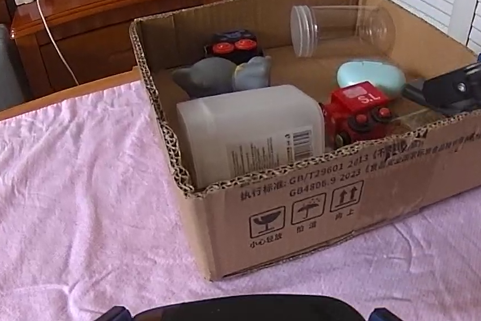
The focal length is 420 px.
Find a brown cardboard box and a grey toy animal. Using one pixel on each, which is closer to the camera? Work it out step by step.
Brown cardboard box: pixel (254, 220), depth ~ 21.3 cm
Grey toy animal: pixel (210, 77), depth ~ 29.8 cm
Depths: 21.3 < 29.8
Closer to the camera: brown cardboard box
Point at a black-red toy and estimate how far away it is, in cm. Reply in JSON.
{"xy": [238, 46], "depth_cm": 35.5}
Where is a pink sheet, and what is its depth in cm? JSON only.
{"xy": [72, 225], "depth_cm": 27.8}
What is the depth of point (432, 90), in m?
0.21
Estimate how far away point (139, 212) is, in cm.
28.5
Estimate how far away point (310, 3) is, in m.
0.39
